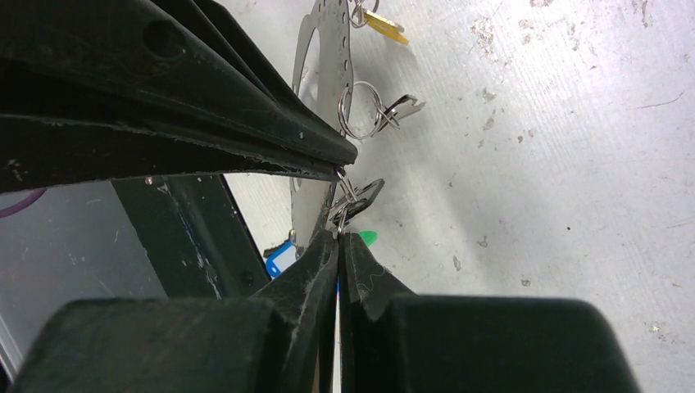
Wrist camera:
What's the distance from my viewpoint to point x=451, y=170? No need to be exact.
9 inches

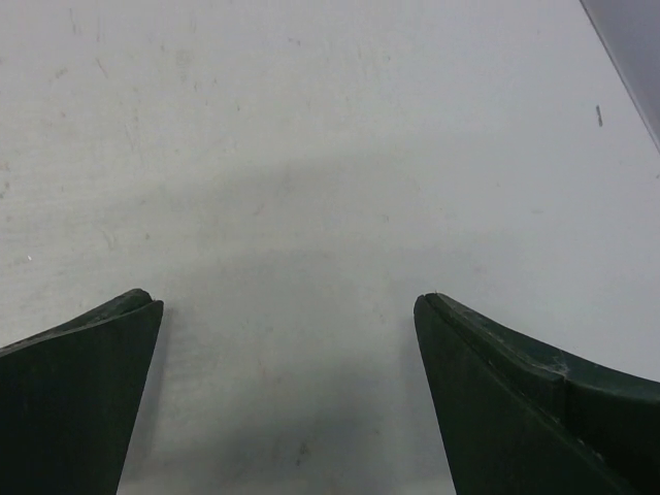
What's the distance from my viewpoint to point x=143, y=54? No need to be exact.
8 inches

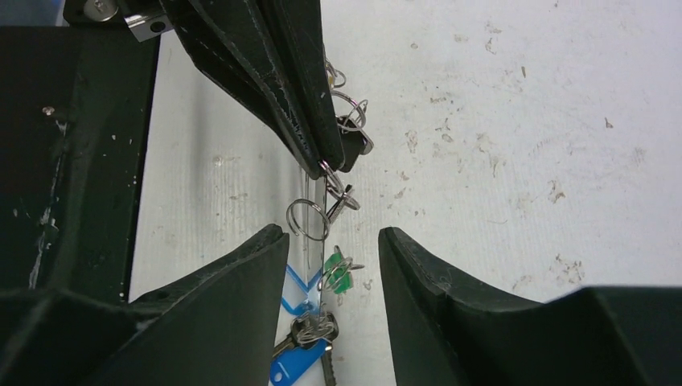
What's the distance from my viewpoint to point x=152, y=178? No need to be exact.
11 inches

